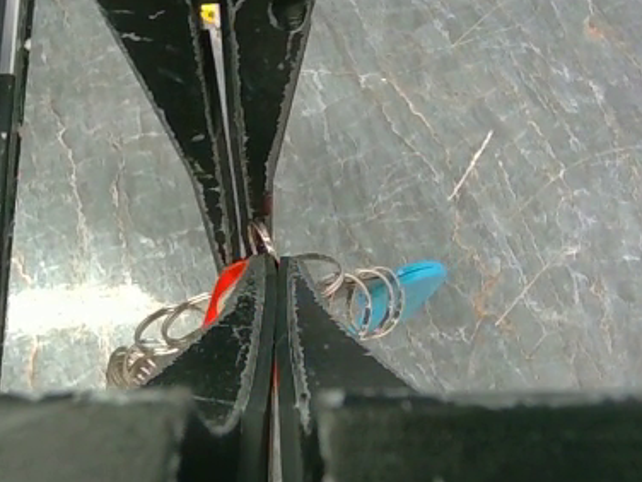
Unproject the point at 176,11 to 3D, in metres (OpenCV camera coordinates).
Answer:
(-0.025, -0.040, 0.112)

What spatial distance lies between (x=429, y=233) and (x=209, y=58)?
1.128 ft

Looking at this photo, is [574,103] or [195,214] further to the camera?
[574,103]

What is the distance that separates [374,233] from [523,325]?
0.111 m

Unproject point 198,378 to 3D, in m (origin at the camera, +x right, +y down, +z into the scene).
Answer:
(-0.015, 0.017, 0.085)

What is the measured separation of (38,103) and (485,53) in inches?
13.11

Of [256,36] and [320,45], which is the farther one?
[320,45]

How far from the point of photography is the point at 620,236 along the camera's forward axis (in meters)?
0.472

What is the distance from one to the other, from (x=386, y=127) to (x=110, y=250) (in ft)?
0.685

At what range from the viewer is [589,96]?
509 mm

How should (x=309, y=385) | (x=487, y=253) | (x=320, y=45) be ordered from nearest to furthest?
(x=309, y=385)
(x=487, y=253)
(x=320, y=45)

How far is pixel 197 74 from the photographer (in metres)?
0.126

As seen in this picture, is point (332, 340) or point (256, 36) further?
point (256, 36)

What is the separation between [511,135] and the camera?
1.601 feet

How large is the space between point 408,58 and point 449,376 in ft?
0.765

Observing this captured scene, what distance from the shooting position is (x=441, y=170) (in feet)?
1.545

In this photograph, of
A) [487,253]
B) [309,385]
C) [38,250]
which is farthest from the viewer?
[487,253]

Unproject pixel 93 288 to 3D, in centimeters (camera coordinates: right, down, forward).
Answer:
(-14.2, 2.9, 41.1)

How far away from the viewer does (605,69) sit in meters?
0.520

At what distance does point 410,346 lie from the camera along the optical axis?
42.7cm

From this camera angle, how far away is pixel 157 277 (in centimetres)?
41.9

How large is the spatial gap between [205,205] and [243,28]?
47 millimetres

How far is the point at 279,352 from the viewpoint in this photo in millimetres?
101
